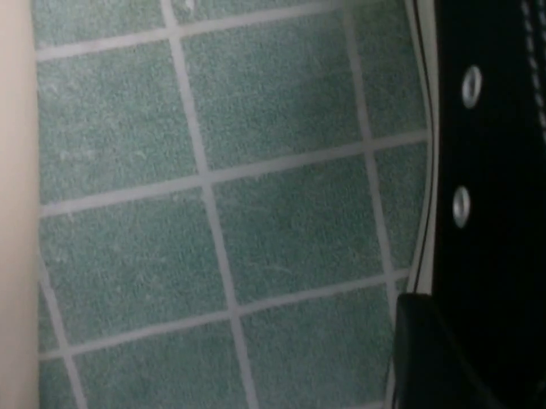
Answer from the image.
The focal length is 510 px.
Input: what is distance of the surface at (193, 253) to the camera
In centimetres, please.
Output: 14.7 centimetres
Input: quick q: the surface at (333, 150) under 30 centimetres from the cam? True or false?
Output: true
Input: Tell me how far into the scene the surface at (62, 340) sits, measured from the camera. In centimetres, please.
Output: 14.7 centimetres
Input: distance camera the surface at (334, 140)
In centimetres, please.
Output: 14.6 centimetres
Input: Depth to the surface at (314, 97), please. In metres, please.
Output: 0.144 metres
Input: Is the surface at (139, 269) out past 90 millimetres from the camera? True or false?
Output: true
